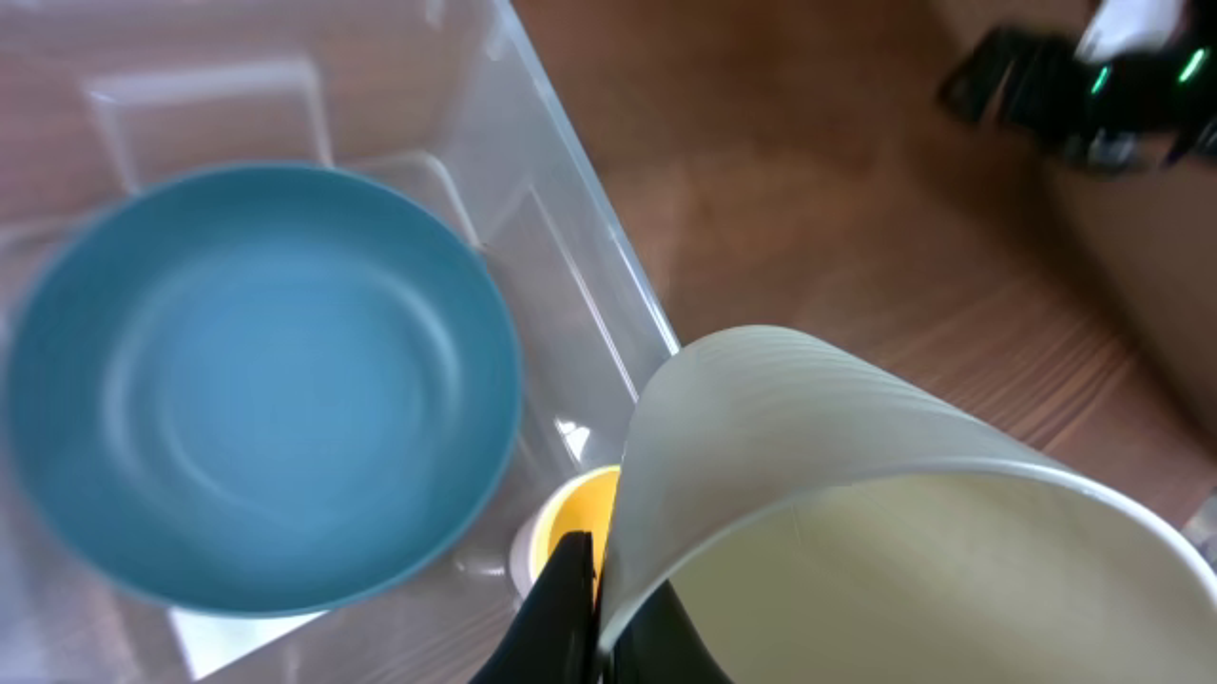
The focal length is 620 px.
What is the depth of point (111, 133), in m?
0.343
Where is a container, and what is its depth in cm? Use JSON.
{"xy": [390, 88], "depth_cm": 41.3}
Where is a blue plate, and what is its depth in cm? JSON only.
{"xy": [263, 388], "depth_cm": 30.6}
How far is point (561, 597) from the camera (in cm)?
7.1
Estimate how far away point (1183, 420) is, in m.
0.607
